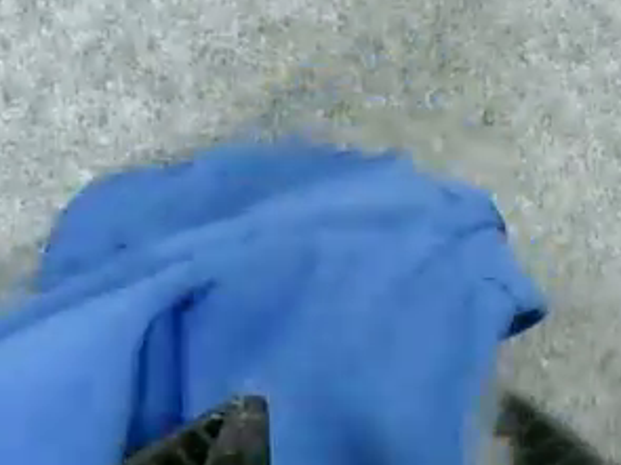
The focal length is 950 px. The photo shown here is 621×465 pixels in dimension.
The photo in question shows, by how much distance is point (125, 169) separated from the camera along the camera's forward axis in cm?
31.5

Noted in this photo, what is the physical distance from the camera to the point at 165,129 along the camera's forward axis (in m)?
0.320

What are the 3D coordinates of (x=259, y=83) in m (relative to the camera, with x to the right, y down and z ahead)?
(-0.017, -0.051, 0.326)

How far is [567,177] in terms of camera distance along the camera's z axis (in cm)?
32.9

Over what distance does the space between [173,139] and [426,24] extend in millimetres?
97

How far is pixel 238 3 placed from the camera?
33.1 cm

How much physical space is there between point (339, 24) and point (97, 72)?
8.4 centimetres

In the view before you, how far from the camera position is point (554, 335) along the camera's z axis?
317 mm

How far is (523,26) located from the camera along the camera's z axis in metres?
0.339

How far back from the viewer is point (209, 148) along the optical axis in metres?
0.320

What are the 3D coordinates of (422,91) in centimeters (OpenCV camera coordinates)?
(3.8, -4.8, 33.0)

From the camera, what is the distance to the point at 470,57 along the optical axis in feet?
1.097

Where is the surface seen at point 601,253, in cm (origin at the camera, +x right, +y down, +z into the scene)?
(9.8, 0.7, 32.5)

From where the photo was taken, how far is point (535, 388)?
1.028 ft
